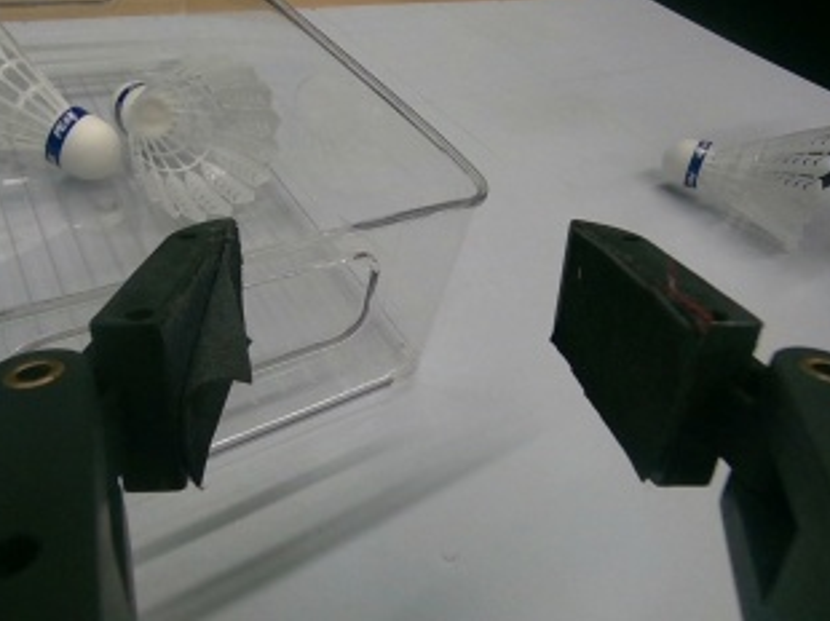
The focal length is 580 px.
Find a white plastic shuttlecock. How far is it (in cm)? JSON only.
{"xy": [196, 119], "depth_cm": 25.9}
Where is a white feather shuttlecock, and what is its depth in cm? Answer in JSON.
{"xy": [756, 178], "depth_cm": 29.6}
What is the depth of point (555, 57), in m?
0.47
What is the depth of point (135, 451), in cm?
8.0
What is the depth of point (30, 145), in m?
0.23
